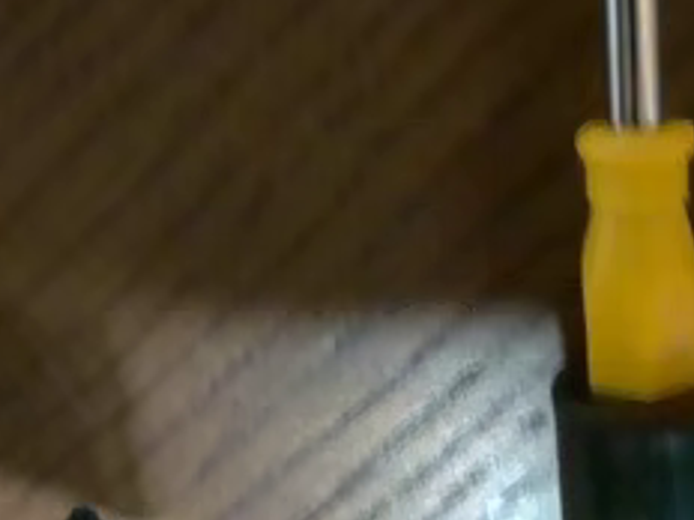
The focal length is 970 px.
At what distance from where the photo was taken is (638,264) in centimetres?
8.0

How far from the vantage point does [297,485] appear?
4.26 inches

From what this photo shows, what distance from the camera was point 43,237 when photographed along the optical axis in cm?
10.5

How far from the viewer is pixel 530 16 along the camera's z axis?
8.8cm

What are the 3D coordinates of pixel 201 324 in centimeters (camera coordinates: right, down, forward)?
(-1.4, 0.7, 10.5)

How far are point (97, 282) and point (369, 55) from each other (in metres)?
0.037

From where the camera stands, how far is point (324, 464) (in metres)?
0.107

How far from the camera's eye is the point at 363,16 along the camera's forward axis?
0.300ft

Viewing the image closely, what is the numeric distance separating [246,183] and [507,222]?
26 mm

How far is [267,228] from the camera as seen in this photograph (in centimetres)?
10.0

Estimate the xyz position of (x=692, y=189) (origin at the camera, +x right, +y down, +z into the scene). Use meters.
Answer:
(0.033, -0.007, 0.089)

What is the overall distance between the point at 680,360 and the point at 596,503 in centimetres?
1.5

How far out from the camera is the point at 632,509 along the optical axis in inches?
3.26

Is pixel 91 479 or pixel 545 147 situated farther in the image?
pixel 91 479

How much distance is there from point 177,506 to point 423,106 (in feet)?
0.171

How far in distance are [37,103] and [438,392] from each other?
48 mm

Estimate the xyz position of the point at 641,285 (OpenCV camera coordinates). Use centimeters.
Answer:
(2.5, 0.2, 8.0)

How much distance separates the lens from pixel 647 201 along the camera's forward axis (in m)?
0.078
